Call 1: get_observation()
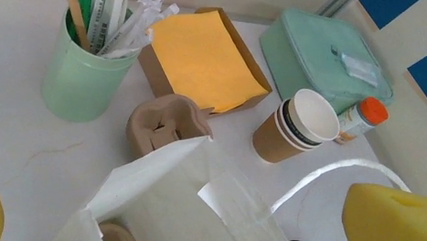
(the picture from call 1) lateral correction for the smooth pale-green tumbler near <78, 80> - Left.
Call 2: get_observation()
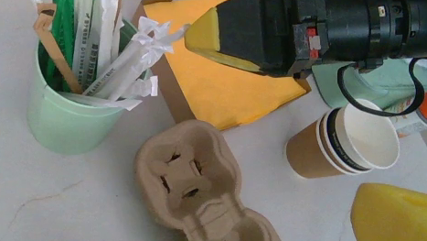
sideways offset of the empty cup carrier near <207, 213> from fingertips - 3.9cm right.
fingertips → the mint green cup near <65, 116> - 24.5cm.
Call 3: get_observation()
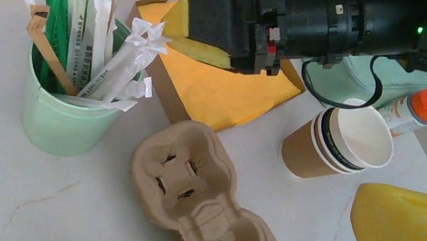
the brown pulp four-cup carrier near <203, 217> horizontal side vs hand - Right.
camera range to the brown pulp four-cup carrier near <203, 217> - 36.9cm.
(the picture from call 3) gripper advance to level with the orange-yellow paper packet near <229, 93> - 38.1cm.
